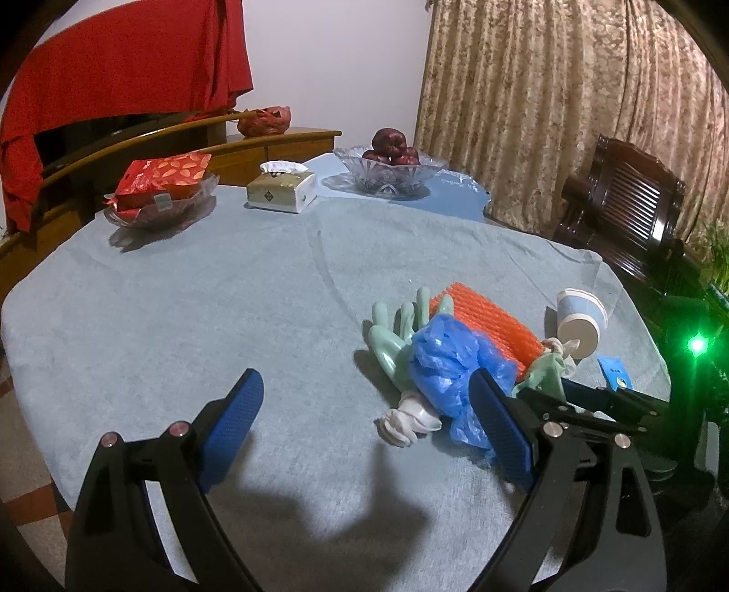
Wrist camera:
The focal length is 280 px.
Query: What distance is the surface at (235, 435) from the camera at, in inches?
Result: It's 3.2 in away.
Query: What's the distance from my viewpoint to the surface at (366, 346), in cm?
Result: That's 25.1 cm.
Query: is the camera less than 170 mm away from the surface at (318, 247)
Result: No.
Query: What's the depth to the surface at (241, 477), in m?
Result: It's 0.145 m away.
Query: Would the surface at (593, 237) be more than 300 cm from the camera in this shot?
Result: No.
